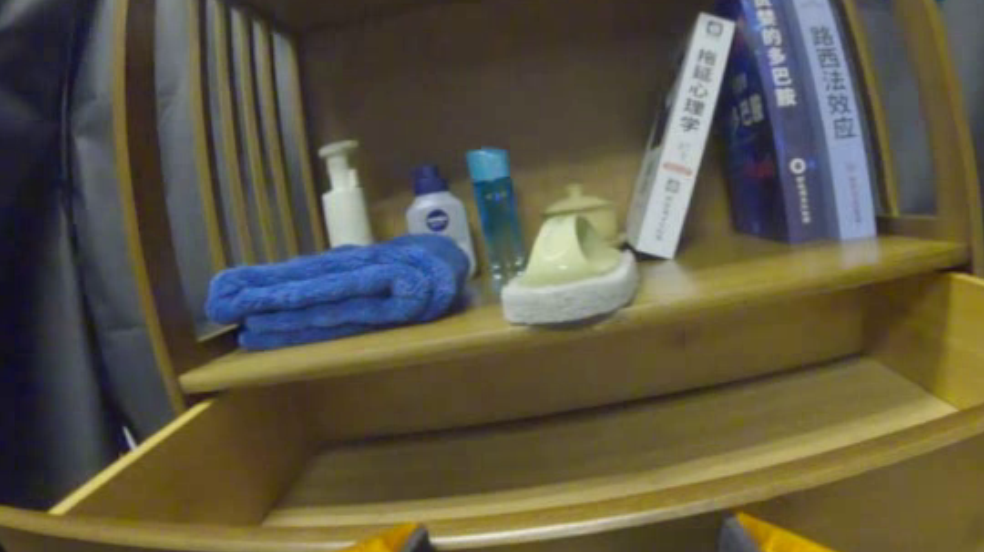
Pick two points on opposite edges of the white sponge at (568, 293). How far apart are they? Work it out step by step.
Real span ≈ 7.8 cm
Opposite edges: (503, 312), (636, 275)
Span in pixels = √((636 − 503)² + (312 − 275)²) = 138 px
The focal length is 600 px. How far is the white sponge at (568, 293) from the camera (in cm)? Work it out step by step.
Depth = focal length × real span ÷ span in pixels = 600 × 7.8 ÷ 138 = 33.9 cm
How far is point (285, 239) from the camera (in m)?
0.536
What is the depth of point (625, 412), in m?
0.450
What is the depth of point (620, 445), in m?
0.398
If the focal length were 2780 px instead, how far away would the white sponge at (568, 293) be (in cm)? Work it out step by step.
Depth = focal length × real span ÷ span in pixels = 2780 × 7.8 ÷ 138 = 157.1 cm
